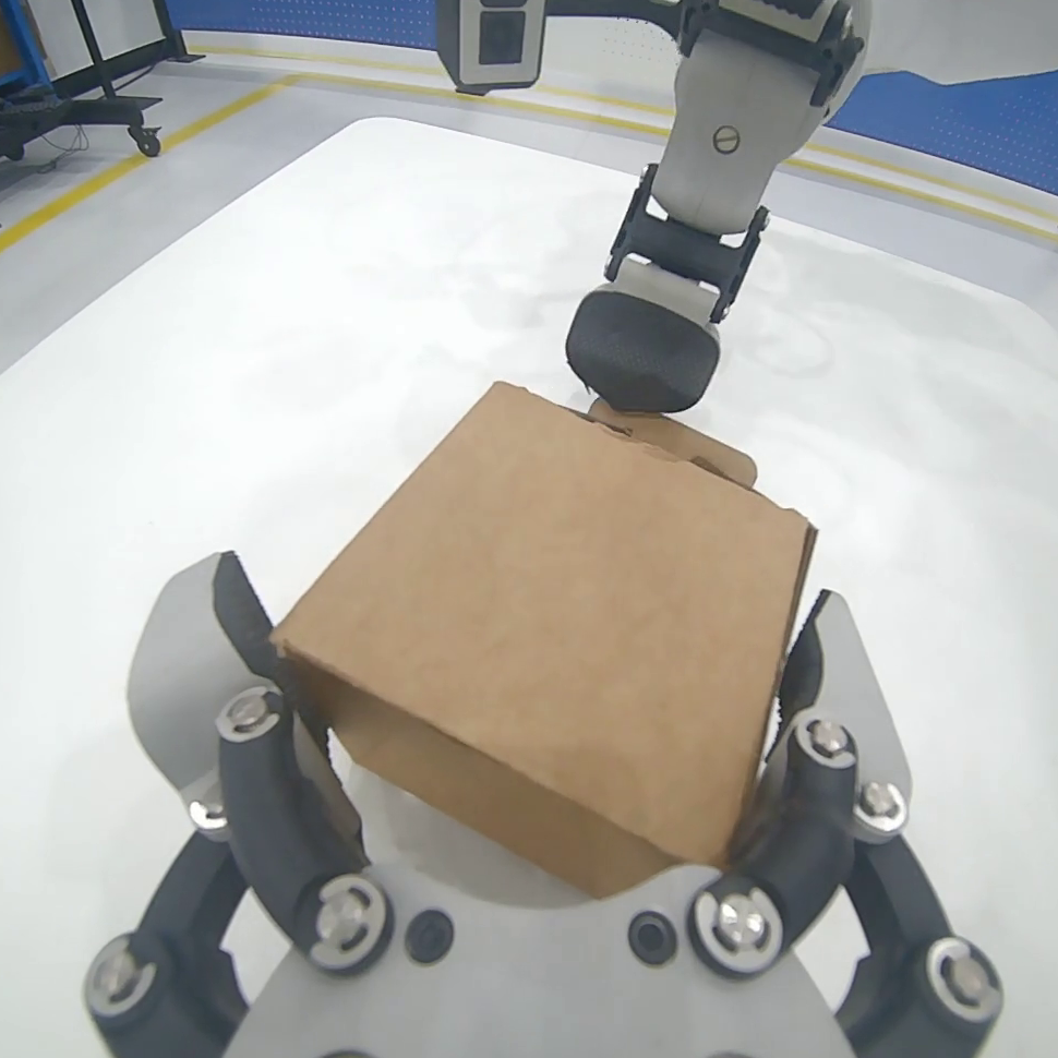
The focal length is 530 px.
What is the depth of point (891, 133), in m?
2.161
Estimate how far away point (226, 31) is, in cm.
235.4
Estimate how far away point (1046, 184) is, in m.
2.150
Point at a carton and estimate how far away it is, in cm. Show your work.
Pixel: (581, 552)
Endpoints: (380, 510), (765, 733)
Size in pixels = sqrt((765 - 380)**2 + (733 - 510)**2) = 445 px
Actual size ~ 8.0 cm
Distance = focal length * actual size / size in pixels = 530 * 8.0 / 445 = 9.5 cm
